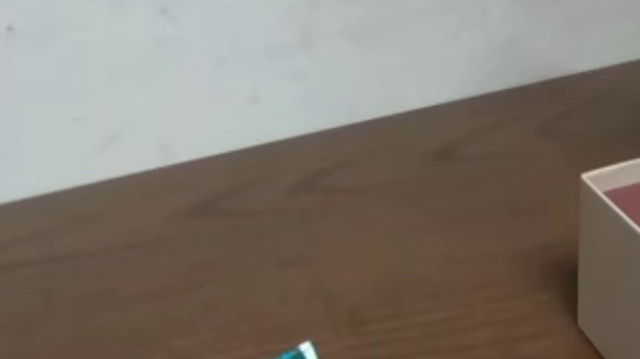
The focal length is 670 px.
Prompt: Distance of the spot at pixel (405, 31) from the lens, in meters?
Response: 0.601 m

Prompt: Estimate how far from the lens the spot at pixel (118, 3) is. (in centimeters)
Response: 55.7 cm

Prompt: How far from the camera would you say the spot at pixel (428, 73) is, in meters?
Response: 0.622 m

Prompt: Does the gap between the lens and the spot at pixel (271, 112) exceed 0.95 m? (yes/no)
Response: no

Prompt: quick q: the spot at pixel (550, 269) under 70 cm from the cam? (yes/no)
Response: yes

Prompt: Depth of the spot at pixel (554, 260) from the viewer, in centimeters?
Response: 39.7 cm

